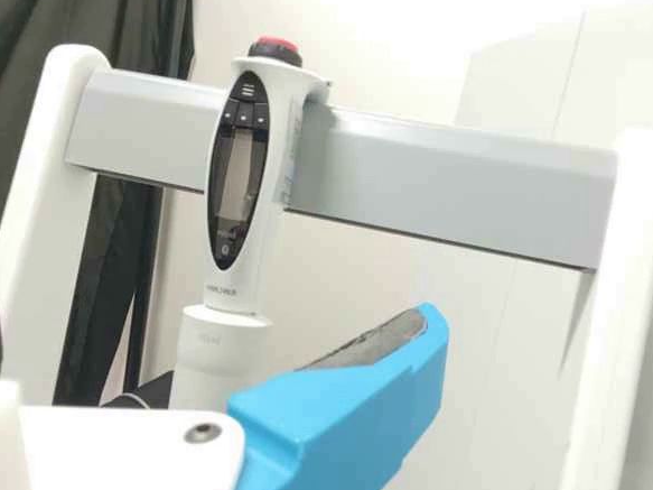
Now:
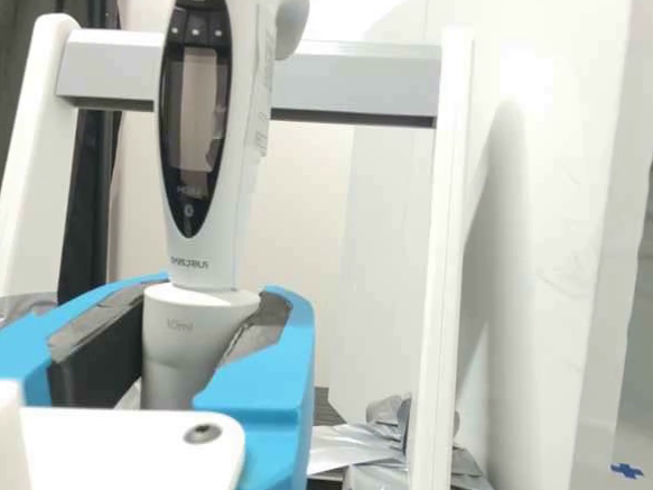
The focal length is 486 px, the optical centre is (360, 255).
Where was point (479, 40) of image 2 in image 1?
out of view
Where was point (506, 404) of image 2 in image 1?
out of view
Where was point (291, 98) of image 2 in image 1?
[377, 207]
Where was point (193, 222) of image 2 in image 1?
moved
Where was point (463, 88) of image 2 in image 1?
[645, 235]
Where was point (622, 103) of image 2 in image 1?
out of view
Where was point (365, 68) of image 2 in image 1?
[492, 179]
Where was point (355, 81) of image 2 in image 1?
[474, 195]
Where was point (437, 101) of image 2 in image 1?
[598, 245]
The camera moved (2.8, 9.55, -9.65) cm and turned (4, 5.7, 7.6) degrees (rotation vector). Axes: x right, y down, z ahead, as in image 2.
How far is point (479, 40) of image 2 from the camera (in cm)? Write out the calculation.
In image 1: out of view, so can't triangulate
Depth ≈ 36.3 cm
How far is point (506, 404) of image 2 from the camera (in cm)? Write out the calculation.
In image 1: out of view, so can't triangulate
Depth ≈ 31.9 cm
